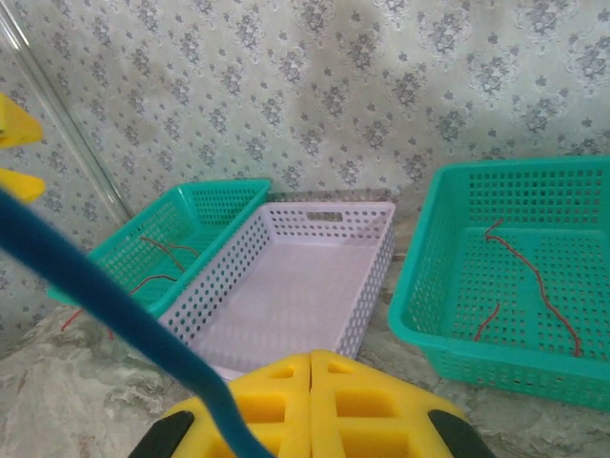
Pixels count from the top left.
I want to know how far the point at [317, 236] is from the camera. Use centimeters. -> approximately 66.4 centimeters
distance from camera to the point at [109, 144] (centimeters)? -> approximately 83.6 centimeters
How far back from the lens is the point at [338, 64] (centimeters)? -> approximately 56.7 centimeters
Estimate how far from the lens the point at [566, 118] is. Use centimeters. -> approximately 50.5 centimeters
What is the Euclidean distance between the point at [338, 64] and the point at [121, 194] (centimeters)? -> approximately 63.8 centimeters
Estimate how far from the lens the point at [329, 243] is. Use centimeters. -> approximately 66.0 centimeters
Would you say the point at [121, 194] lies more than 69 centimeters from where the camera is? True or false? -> true
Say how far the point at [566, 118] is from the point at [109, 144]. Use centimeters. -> approximately 86.9 centimeters
